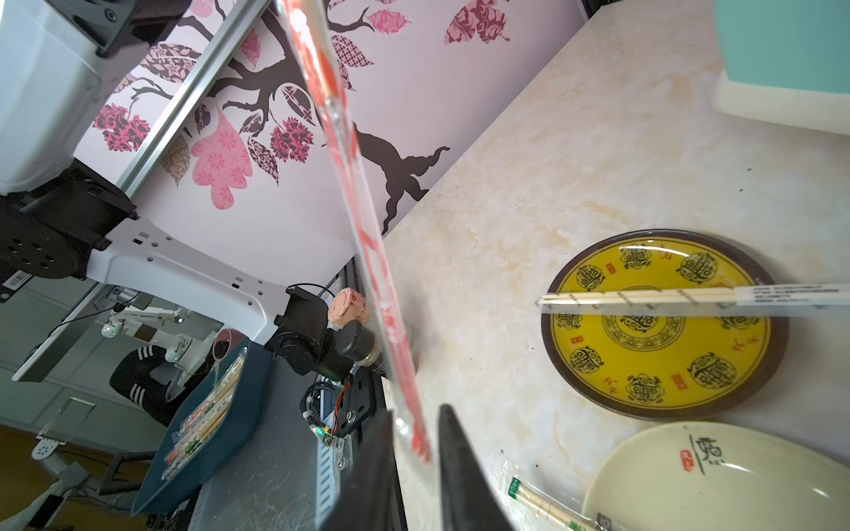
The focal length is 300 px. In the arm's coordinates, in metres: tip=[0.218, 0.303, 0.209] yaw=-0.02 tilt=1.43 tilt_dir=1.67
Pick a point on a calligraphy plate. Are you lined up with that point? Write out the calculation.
Calligraphy plate: pixel (653, 367)
Spot straight below the gripper: below the image
Offset right in the image ≈ 0.073 m
Offset up in the image ≈ 0.083 m
Image right, in the arm's axes = (cos(yaw), sin(yaw)) = (cos(-0.02), sin(-0.02)) = (1.000, -0.020)
Image up, in the arm's axes = (-sin(yaw), cos(yaw)) = (0.020, 1.000)
Move = offset right × image right + offset up × image up = 0.073 × (1.000, -0.020) + 0.083 × (0.020, 1.000) = (0.075, 0.082) m
Goal = tip + move = (0.218, 0.303) + (0.075, 0.082) = (0.293, 0.385) m
Length of the move = √(0.075² + 0.082²) = 0.111 m
Lined up (within 0.02 m)? 0.111 ≥ 0.02, so no
